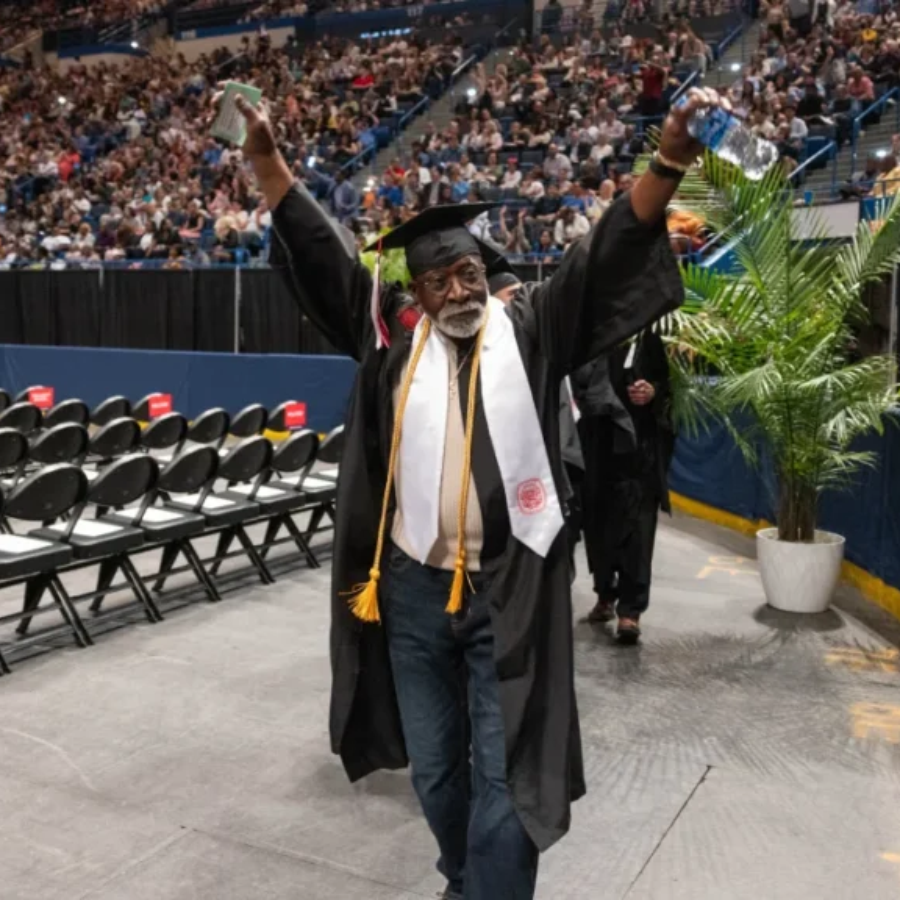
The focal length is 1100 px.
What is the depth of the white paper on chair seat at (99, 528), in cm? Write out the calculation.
Opposite edges: (74, 525), (125, 530)
Real span ≈ 26.2 cm
Span in the image = √((125 − 74)² + (530 − 525)²) = 51 px
Distance = focal length × real span / span in the image = 1100 × 26.2 / 51 = 565.1 cm
